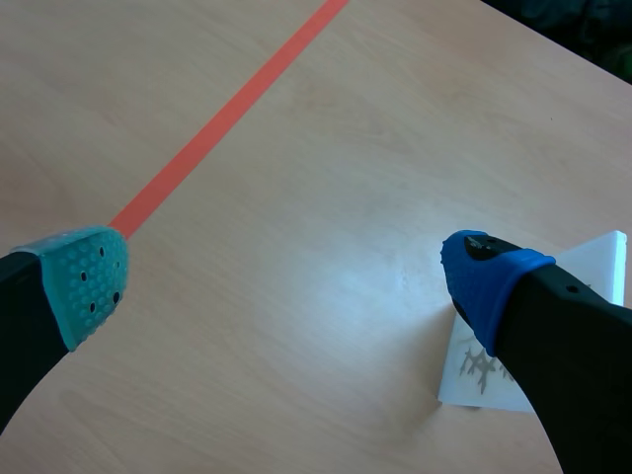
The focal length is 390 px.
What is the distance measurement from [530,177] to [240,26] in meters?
0.36

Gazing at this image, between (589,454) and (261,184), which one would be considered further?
(261,184)

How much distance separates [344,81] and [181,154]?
0.19 meters

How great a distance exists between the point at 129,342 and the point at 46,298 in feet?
0.71

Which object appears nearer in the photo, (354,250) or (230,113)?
(354,250)

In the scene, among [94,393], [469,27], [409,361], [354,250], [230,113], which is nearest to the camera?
[94,393]

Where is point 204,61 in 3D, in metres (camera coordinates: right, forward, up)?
(-0.119, 0.388, 0.175)

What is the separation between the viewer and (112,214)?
309 mm

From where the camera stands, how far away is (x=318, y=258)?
332 mm

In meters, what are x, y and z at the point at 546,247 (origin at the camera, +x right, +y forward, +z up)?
(0.227, 0.388, -0.013)

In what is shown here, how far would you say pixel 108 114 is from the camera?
0.34 metres

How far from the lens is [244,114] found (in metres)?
0.37

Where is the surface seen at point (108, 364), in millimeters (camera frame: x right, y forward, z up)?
(-150, 268, -91)

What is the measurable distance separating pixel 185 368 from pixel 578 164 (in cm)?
46.7

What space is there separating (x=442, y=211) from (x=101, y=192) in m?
0.31

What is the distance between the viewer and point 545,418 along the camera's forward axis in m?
0.08

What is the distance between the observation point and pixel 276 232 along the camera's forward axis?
1.093 ft

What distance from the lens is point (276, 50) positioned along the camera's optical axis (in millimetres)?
414

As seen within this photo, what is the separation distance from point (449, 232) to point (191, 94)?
282mm

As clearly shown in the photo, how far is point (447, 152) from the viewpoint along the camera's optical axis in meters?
0.41

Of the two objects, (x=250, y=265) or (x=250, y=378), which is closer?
(x=250, y=378)

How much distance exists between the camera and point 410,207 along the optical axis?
372mm

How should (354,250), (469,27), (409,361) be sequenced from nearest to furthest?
(409,361), (354,250), (469,27)
